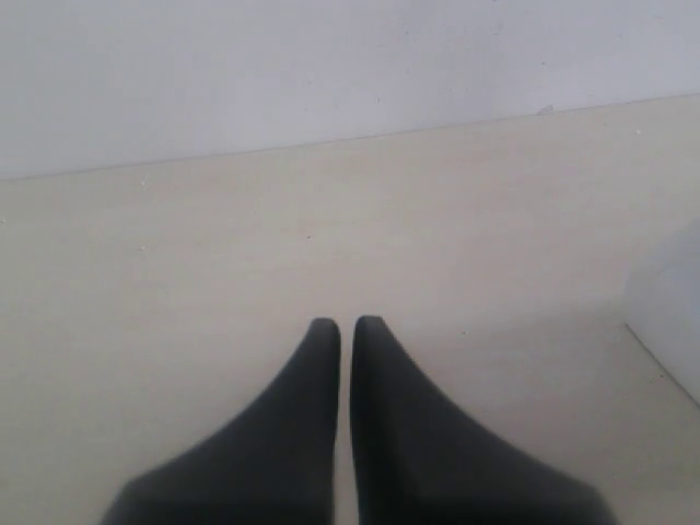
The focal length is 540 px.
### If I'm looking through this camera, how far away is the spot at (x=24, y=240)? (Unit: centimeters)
The depth is 56.0 cm.

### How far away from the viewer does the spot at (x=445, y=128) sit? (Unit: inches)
That's 28.4 in.

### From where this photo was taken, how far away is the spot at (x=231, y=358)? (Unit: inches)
I'd say 15.3 in.

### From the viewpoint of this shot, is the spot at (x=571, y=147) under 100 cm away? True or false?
true

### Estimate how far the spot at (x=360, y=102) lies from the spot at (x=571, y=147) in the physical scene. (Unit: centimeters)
Just about 26.1 cm.

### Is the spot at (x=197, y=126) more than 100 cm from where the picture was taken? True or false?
false

